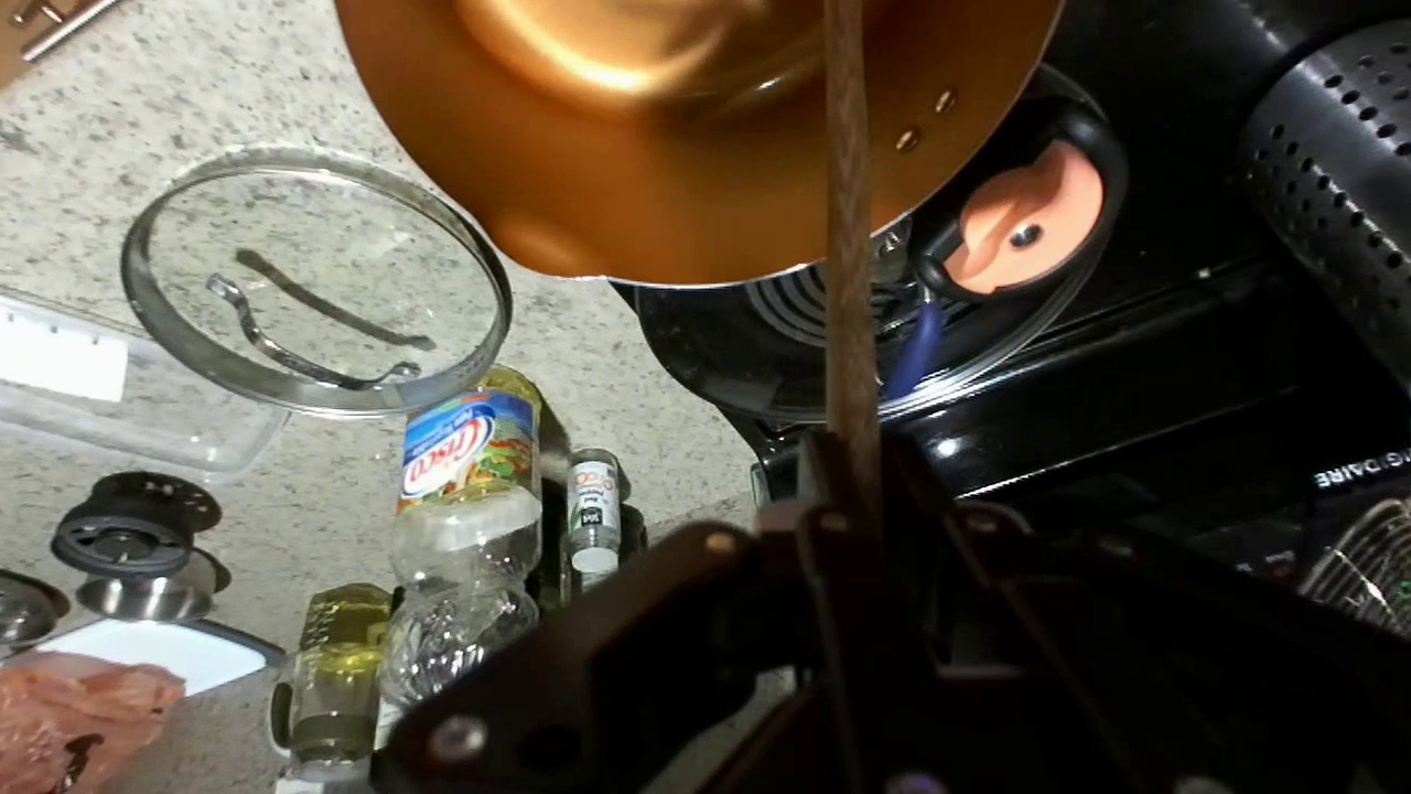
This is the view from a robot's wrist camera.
i wonder if the handle located at <1051, 156> is wider than 100 mm
True or false?
false

